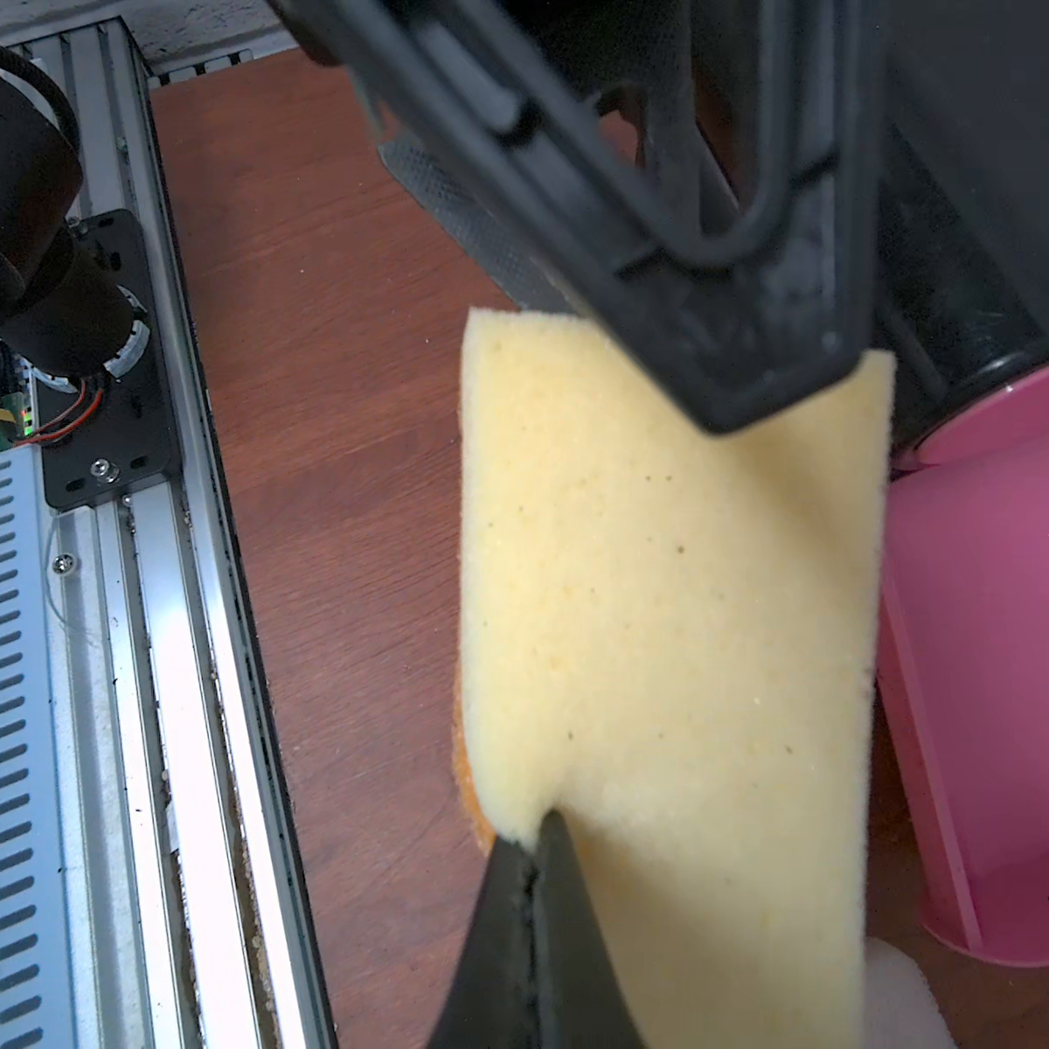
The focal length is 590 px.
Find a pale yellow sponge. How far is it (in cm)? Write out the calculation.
Position in the image: (671, 562)
Edges: (462, 674), (872, 694)
Size in the image = √((872 − 462)² + (694 − 674)²) = 410 px
True size ≈ 6.0 cm
Distance from the camera = focal length × true size ÷ size in the image = 590 × 6.0 ÷ 410 = 8.6 cm
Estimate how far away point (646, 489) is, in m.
0.084
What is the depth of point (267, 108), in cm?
42.0
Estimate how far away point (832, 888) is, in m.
0.085
